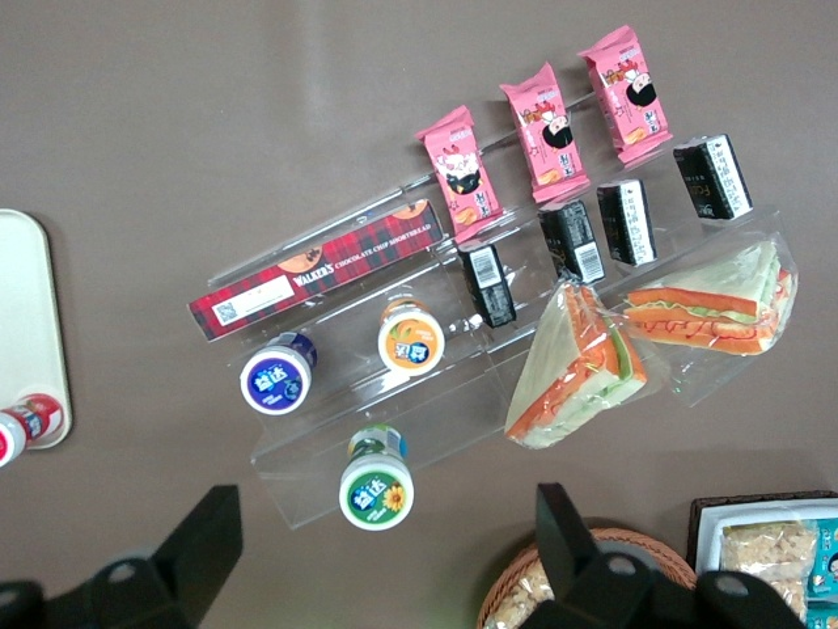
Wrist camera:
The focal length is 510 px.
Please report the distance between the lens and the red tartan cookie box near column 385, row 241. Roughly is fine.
Approx. 46cm
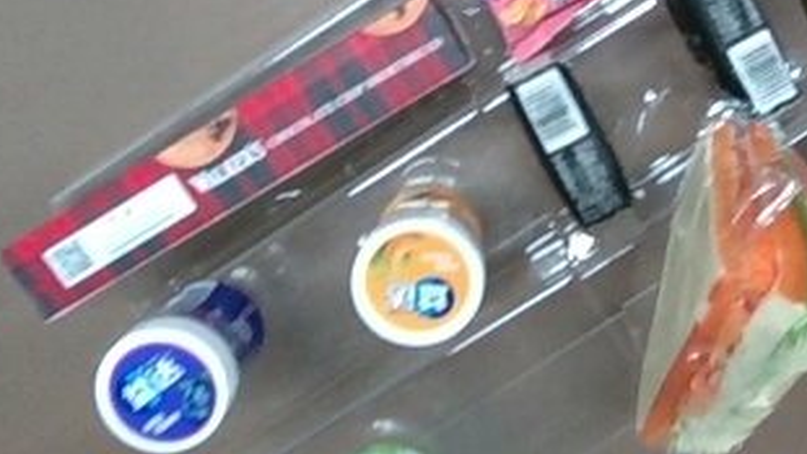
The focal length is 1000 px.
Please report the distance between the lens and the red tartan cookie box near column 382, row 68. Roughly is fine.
Approx. 46cm
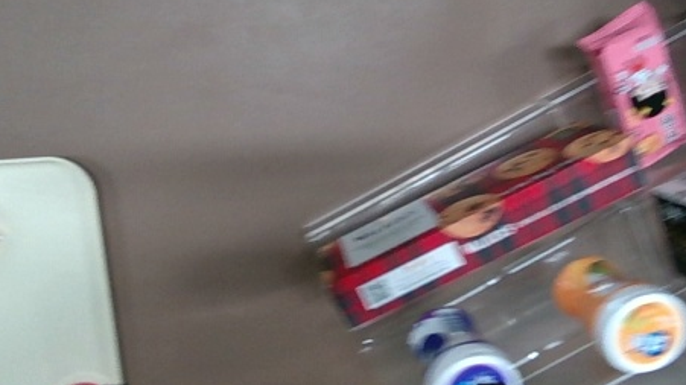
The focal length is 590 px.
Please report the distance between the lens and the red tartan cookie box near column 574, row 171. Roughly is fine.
Approx. 40cm
